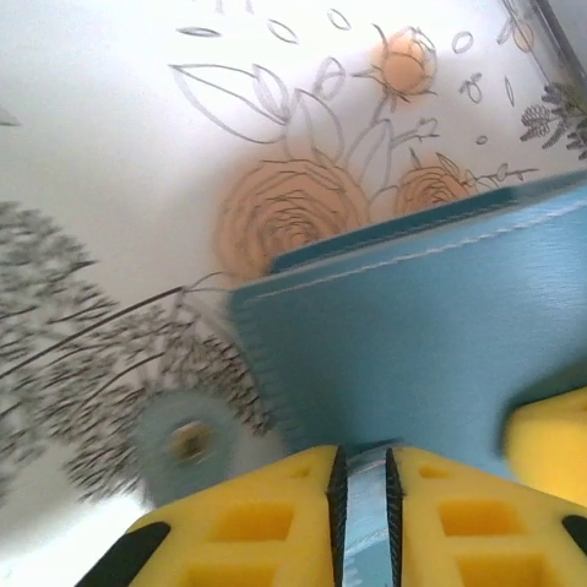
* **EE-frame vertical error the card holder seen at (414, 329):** 27 millimetres up
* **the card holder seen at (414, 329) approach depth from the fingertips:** 8 millimetres
